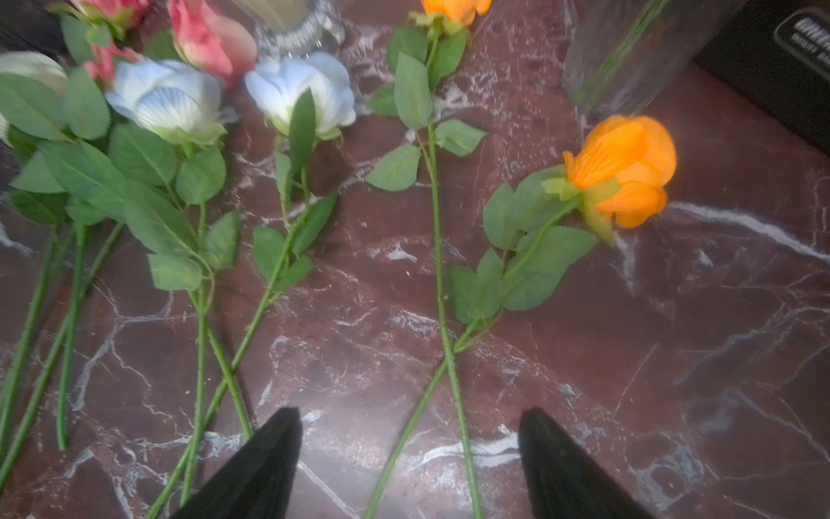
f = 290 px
Is the marble the wrong answer to 'which is more to the left in this image, the marble or the white rose at x=168, y=96?'
Answer: yes
Someone faces the lens and wants the marble. Starting from the white rose at x=168, y=96, which way should they reach, their left or right?
Answer: left
After turning the picture upside down, would the white rose at x=168, y=96 end up nearer the top edge than the marble?
Answer: no
